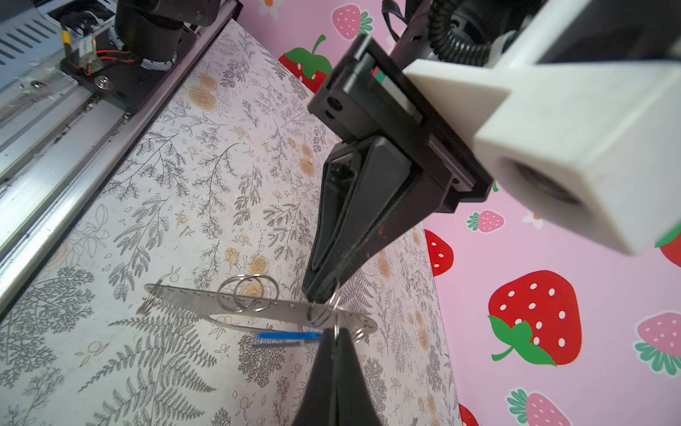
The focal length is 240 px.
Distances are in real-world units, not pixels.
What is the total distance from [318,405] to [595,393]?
0.65 meters

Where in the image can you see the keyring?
(276, 284)

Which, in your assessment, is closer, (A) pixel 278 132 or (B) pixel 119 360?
(B) pixel 119 360

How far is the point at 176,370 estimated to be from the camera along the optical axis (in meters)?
0.23

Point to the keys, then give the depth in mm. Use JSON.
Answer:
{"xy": [287, 336], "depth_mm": 301}

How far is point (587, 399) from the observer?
43.1 centimetres

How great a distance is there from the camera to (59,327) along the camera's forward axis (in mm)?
187

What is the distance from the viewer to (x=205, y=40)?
0.42 m

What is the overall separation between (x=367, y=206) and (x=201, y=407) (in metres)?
0.26

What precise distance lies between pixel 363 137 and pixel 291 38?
0.62m

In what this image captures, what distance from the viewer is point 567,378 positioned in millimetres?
459

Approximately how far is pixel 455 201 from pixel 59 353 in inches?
12.09

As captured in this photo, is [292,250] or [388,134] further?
[292,250]

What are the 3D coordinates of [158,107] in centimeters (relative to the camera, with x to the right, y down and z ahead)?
(-23.7, -12.4, 31.6)

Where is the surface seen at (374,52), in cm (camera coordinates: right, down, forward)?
(1.6, -6.0, 9.8)

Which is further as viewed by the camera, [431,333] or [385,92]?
[431,333]

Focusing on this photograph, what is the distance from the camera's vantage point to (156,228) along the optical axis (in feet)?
0.85

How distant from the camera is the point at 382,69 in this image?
0.333ft

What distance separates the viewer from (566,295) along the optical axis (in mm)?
506
